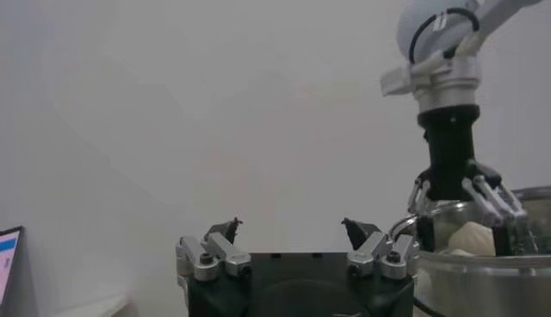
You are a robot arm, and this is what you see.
**Question:** Please give distance of the spot at 238,162 from the spot at 297,127. [inches]
**Answer:** 6.6 in

**Question:** Distance between the spot at 286,186 and the spot at 341,155 please
[inches]
**Answer:** 6.0 in

**Question:** So how far is the spot at 378,33 from the spot at 95,166, in inches?
**Answer:** 30.5 in

**Question:** What's the camera depth reading for the spot at 297,127, in inches?
**Answer:** 27.2 in

**Question:** Depth of the spot at 341,155 from the viewer, in inches?
**Answer:** 27.0 in

